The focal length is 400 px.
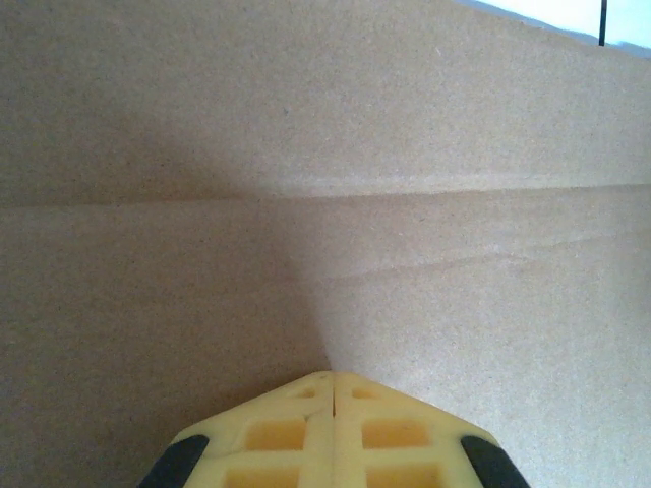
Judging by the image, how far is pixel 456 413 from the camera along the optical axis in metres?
0.119

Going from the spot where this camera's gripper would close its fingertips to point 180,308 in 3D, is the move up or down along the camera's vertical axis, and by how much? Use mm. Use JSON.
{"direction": "up", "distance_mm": 22}

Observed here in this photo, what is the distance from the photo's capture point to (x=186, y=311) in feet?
0.263

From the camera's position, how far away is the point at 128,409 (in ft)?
0.248

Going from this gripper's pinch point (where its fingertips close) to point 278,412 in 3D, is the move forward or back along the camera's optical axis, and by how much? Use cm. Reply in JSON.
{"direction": "back", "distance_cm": 2.1}

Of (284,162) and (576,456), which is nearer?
(284,162)

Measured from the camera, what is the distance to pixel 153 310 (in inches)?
3.03

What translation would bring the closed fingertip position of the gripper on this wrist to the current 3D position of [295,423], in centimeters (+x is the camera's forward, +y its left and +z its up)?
(-2.2, 0.6, 0.3)

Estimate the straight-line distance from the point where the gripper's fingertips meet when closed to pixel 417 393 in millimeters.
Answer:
31

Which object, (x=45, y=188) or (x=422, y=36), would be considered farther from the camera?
(x=422, y=36)

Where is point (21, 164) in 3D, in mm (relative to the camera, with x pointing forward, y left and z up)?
(66, 50, 14)

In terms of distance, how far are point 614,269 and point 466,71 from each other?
0.352 ft

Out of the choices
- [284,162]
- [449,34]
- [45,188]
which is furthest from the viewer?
[449,34]

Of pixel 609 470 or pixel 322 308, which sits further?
pixel 609 470

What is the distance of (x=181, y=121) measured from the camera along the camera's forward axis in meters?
0.078

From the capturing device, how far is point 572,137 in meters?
0.141

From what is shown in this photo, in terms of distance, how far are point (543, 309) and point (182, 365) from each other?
0.119 metres

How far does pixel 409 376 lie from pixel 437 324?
0.055 ft

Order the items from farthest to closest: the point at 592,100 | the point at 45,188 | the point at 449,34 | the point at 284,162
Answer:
the point at 592,100 → the point at 449,34 → the point at 284,162 → the point at 45,188

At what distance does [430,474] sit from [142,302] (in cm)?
5.8

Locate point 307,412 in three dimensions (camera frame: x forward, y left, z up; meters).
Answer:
(0.072, 0.003, -0.030)

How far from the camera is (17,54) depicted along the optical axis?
0.065 metres

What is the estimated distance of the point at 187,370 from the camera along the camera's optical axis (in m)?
0.081

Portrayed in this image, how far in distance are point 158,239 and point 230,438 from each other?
0.038 metres

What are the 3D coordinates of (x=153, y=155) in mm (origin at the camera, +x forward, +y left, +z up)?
(76, 32, 17)

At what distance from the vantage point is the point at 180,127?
0.078m

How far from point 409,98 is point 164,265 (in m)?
0.073
